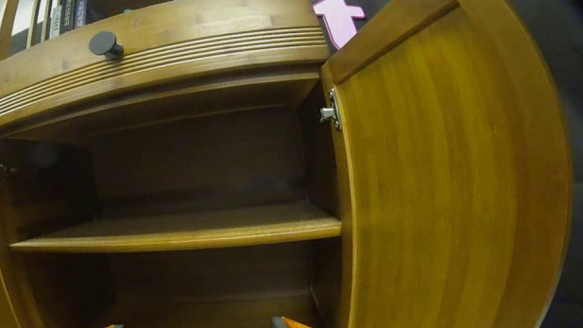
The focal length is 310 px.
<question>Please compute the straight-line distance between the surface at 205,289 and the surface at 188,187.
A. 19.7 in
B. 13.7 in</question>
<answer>B</answer>
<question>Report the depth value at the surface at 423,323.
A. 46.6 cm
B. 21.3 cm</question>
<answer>B</answer>
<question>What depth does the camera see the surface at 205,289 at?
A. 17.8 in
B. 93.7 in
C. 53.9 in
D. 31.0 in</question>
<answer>D</answer>
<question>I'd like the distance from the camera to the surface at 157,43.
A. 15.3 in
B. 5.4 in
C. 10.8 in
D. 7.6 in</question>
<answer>A</answer>
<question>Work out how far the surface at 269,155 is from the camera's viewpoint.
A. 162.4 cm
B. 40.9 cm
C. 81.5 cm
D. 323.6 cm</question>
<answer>C</answer>
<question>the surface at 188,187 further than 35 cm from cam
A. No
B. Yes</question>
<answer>B</answer>
